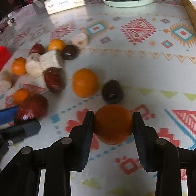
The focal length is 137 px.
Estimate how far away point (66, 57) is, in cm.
21.7
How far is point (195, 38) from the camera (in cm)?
22.0
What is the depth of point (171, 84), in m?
0.168
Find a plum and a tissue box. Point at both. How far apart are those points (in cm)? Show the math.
Plum: at (112, 91), depth: about 15.0 cm
Tissue box: at (66, 1), depth: about 37.9 cm
Gap in the image plane: about 31.1 cm
Depth gap = 37.9 - 15.0 = 22.9 cm
Total distance = sqrt(gap in the image plane^2 + depth gap^2) = sqrt(31.1^2 + 22.9^2) = 38.6 cm
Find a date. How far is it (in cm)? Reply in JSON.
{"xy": [54, 80], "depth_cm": 17.6}
